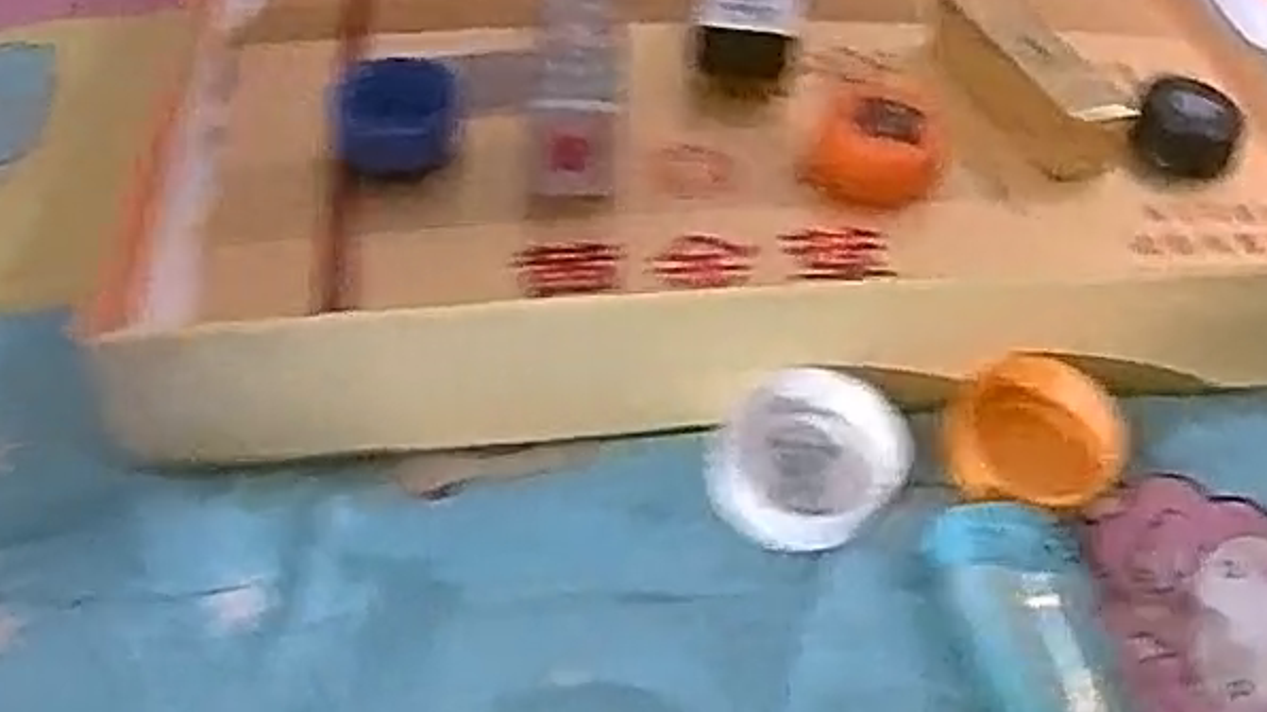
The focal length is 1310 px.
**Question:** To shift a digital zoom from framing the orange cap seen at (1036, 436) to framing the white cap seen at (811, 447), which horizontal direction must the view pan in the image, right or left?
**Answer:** left

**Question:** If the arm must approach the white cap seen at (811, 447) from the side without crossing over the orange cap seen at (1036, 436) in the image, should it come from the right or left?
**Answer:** left

